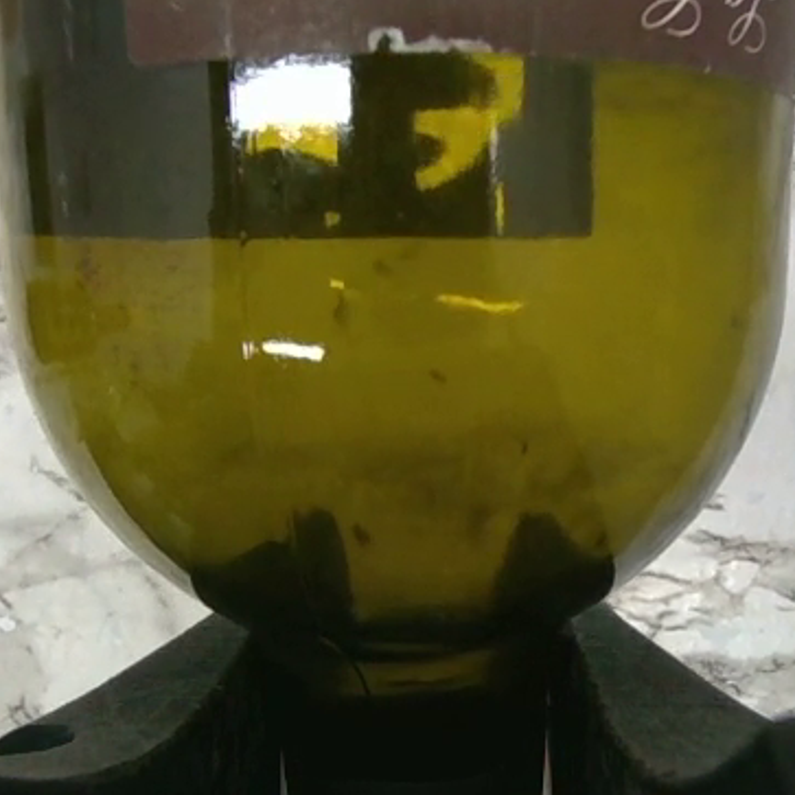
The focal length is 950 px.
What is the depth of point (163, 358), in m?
0.082
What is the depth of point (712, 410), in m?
0.094
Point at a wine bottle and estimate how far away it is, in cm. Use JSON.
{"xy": [393, 128], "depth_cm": 7.5}
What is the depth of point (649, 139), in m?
0.081
